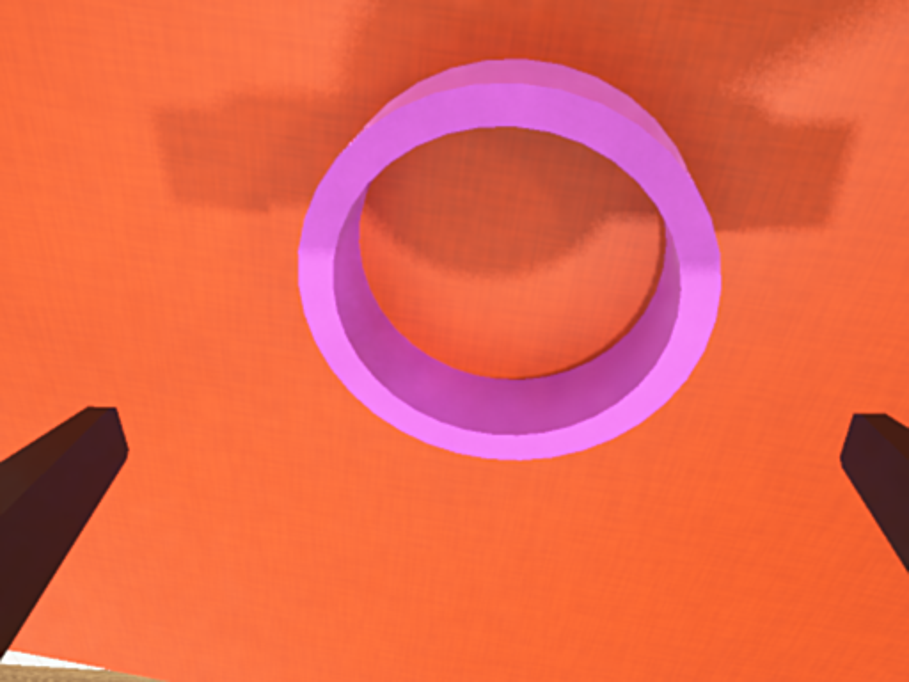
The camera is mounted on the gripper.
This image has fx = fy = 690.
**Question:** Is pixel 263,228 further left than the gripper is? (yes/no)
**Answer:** Yes

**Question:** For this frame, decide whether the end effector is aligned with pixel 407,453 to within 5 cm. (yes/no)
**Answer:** No

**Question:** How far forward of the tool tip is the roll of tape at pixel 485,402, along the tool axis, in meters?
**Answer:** 0.073 m ahead.

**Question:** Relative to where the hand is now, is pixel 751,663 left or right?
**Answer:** For pixel 751,663, it's right.

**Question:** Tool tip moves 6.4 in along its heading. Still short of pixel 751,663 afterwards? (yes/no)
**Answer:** No

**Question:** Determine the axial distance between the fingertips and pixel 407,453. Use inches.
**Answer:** Around 3.5 in to go.

